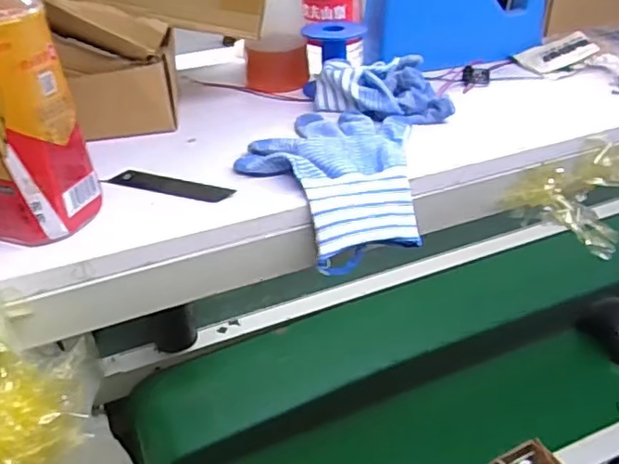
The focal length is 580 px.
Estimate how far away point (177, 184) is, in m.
0.43
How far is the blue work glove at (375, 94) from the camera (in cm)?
52.5
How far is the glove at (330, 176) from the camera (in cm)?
45.7
